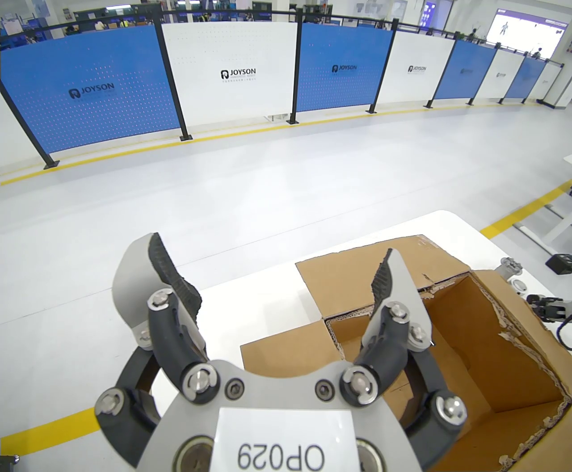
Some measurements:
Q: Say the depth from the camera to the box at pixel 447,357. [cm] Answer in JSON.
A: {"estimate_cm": 41.9}
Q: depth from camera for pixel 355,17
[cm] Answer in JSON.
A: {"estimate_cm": 229.4}
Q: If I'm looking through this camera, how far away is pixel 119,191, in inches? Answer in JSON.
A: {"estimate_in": 70.8}
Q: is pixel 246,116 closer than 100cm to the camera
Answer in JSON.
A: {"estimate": false}
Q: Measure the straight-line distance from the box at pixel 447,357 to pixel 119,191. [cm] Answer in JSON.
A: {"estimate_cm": 230.6}
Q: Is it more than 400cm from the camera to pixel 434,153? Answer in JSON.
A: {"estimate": false}
